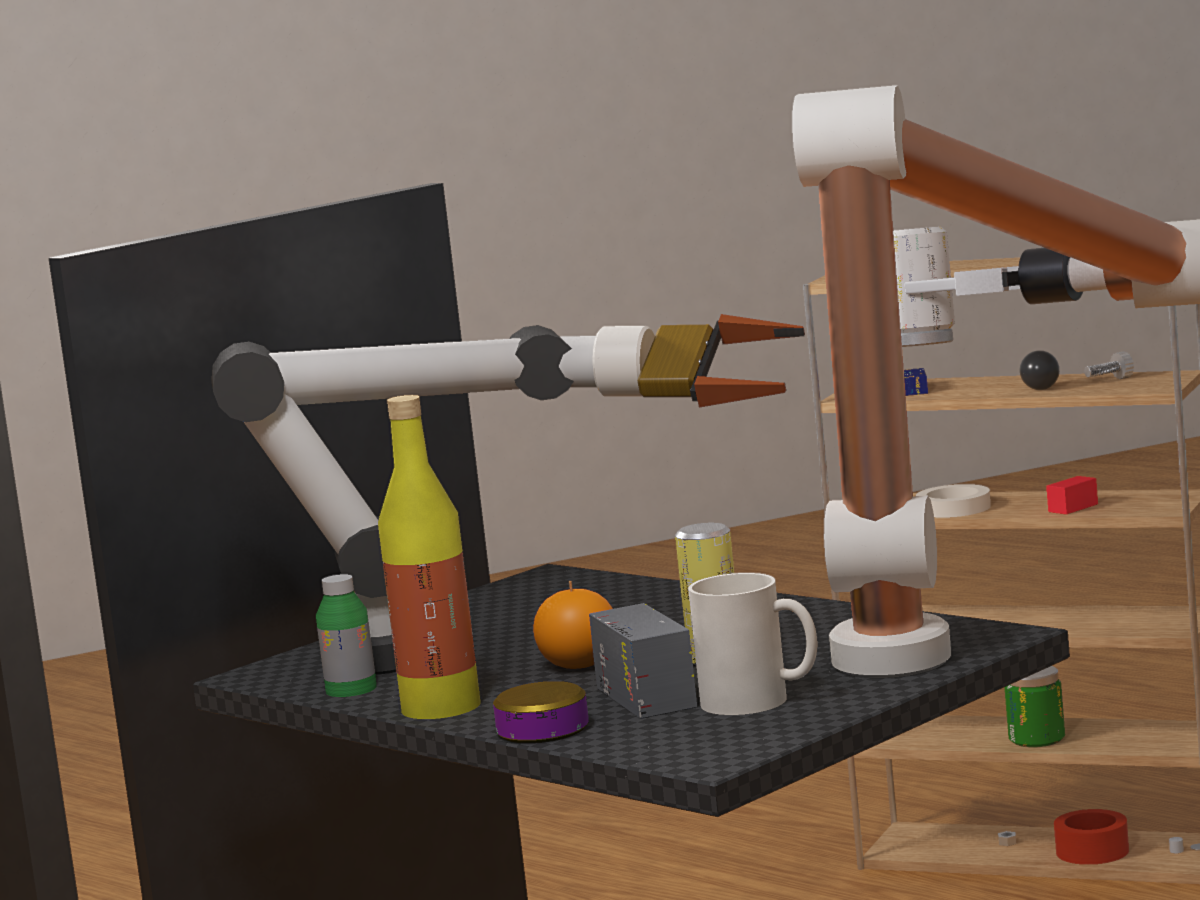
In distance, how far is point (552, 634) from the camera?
2689mm

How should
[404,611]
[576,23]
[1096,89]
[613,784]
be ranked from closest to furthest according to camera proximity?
[613,784], [404,611], [576,23], [1096,89]

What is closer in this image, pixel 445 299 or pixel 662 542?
pixel 445 299

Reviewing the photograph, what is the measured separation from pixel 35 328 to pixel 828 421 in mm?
1887

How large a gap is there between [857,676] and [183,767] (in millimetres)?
795

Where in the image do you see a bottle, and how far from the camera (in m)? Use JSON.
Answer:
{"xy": [425, 579], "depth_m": 2.578}

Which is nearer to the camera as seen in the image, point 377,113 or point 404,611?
point 404,611

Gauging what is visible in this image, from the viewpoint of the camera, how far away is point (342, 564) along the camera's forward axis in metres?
2.76

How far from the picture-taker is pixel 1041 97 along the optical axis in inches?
261.75

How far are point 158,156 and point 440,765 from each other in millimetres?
2940

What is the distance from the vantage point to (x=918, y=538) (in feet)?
8.38

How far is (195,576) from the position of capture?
296.4 centimetres

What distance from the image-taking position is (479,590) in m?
3.08

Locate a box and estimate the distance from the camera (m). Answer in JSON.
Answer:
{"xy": [643, 660], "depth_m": 2.524}

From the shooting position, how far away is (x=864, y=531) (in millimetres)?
2569

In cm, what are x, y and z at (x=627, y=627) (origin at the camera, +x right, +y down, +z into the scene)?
(2.5, 16.5, 256.4)

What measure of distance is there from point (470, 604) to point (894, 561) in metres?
0.62

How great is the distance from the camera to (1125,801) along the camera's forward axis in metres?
4.34

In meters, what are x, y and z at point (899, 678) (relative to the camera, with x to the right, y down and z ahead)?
(0.278, 0.212, 2.570)
